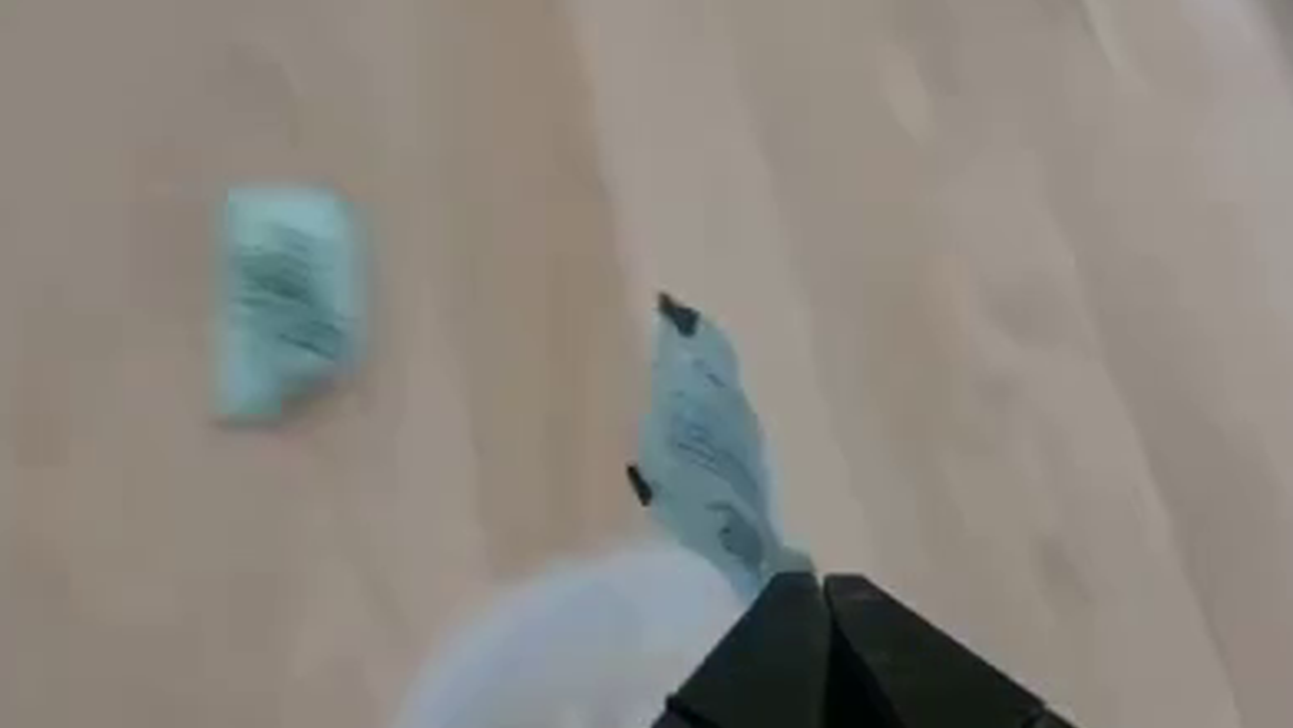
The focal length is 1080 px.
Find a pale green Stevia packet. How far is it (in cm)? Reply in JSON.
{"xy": [289, 226], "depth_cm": 25.7}
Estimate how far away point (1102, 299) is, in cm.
33.2
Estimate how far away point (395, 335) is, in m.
0.255
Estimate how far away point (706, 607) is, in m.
0.254
